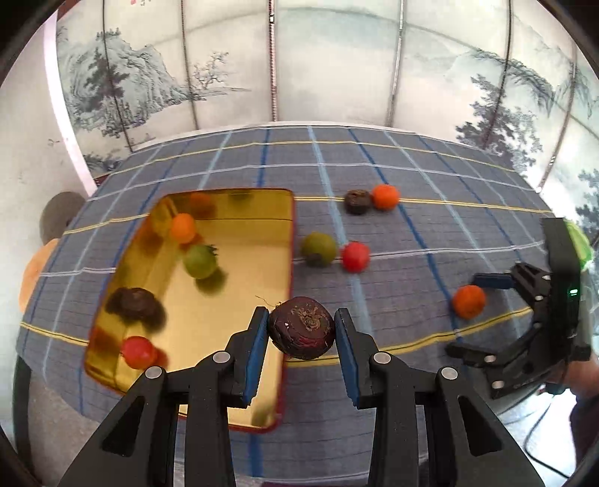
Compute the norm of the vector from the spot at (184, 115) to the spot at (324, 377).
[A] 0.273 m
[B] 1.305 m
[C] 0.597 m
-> B
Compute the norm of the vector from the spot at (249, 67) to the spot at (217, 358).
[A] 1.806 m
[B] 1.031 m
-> B
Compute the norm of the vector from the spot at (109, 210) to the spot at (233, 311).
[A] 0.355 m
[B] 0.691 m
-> A
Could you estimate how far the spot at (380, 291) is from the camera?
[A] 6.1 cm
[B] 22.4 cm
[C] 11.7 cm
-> B
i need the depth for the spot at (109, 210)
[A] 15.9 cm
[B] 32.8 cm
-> B
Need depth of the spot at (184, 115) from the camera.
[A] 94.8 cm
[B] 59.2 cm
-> A
